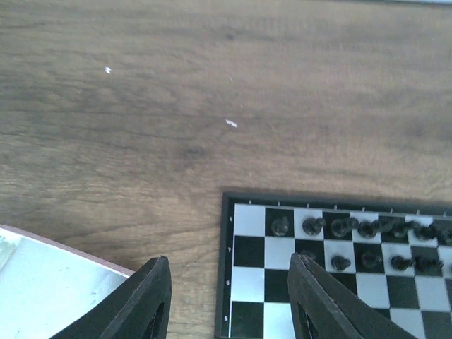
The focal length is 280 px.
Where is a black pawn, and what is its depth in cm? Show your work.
Location: (313, 226)
Opposite edges: (302, 226), (324, 226)
Span in pixels = 324 - 302 = 22 px
Actual span ≈ 2.3 cm
Depth = focal length * actual span / span in pixels = 280 * 2.3 / 22 = 29.3 cm
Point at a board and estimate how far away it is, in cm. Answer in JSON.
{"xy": [413, 296], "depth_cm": 27.8}
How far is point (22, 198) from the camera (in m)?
0.30
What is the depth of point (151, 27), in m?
0.40
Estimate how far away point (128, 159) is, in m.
0.33
